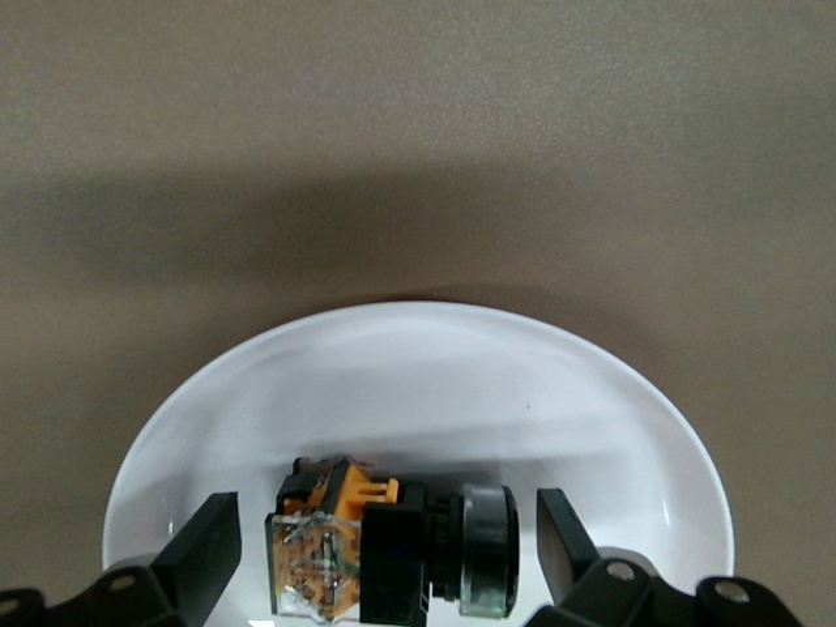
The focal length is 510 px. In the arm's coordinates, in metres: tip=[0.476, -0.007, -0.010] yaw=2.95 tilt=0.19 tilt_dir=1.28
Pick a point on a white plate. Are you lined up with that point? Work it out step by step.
White plate: at (418, 379)
Going straight down, the gripper lands at: (387, 499)
Gap right in the picture ≈ 0.011 m
Gap up in the picture ≈ 0.045 m
Picture right, in the arm's axes = (cos(yaw), sin(yaw)) = (cos(2.95), sin(2.95)) = (-0.982, 0.190)
Picture up, in the arm's axes = (-sin(yaw), cos(yaw)) = (-0.190, -0.982)
Move = gap right * picture right + gap up * picture up = 0.011 * (-0.982, 0.190) + 0.045 * (-0.190, -0.982) = (-0.019, -0.042) m
Target = tip + move = (0.476, -0.007) + (-0.019, -0.042) = (0.457, -0.049) m
Length of the move = sqrt((-0.019)^2 + (-0.042)^2) = 0.046 m
Lined up (within 0.02 m)? 0.046 >= 0.02, so no
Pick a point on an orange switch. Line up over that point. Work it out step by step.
Orange switch: at (379, 555)
Going straight down, the gripper lands at: (387, 499)
Gap right in the picture ≈ -0.001 m
Gap up in the picture ≈ 0.008 m (as if seen from straight overhead; perspective puts the point's pixel below the landing spot)
Picture right, in the arm's axes = (cos(yaw), sin(yaw)) = (cos(2.95), sin(2.95)) = (-0.982, 0.190)
Picture up, in the arm's axes = (-sin(yaw), cos(yaw)) = (-0.190, -0.982)
Move = gap right * picture right + gap up * picture up = -0.001 * (-0.982, 0.190) + 0.008 * (-0.190, -0.982) = (-0.001, -0.008) m
Target = tip + move = (0.476, -0.007) + (-0.001, -0.008) = (0.475, -0.015) m
Length of the move = sqrt((-0.001)^2 + (-0.008)^2) = 0.008 m
Lined up already (within 0.02 m)? 0.008 < 0.02, so yes
